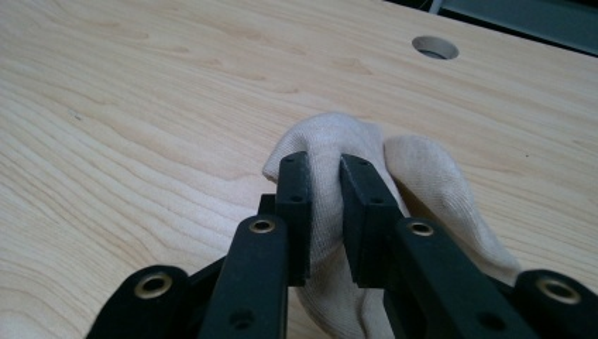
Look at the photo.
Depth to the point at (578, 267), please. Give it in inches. I'd estimate 7 in.
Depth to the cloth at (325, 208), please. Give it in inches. I'd estimate 4 in.
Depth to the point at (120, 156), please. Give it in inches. I'd estimate 8 in.
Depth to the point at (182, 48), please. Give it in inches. I'd estimate 11 in.
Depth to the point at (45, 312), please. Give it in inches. I'd estimate 6 in.
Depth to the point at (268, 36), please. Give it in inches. I'd estimate 13 in.
